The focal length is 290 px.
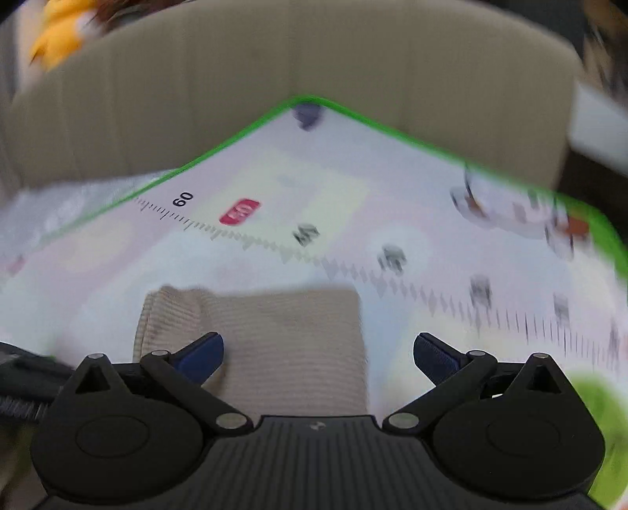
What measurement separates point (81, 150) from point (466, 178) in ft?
2.69

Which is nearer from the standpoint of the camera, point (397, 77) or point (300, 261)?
point (300, 261)

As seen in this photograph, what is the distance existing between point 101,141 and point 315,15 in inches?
20.30

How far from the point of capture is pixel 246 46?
372 mm

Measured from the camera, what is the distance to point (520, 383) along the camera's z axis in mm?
63

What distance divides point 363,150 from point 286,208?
0.548 ft

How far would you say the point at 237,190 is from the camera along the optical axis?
0.39 m

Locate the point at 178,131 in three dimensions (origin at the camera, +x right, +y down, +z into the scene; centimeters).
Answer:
(-26.7, -25.8, 46.9)

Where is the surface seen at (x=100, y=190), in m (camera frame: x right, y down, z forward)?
(-0.433, -0.153, 0.448)

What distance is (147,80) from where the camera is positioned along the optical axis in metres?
0.40

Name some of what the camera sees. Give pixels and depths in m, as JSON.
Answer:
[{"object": "beige sofa", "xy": [314, 59], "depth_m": 0.382}]

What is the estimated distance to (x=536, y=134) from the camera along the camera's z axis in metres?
0.39

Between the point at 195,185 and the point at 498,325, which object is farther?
the point at 195,185

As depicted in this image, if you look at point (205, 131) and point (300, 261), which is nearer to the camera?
point (300, 261)

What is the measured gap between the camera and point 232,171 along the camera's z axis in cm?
41.2

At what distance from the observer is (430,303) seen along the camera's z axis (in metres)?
0.24

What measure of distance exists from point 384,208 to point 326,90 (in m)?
0.23

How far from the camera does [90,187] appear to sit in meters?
0.46
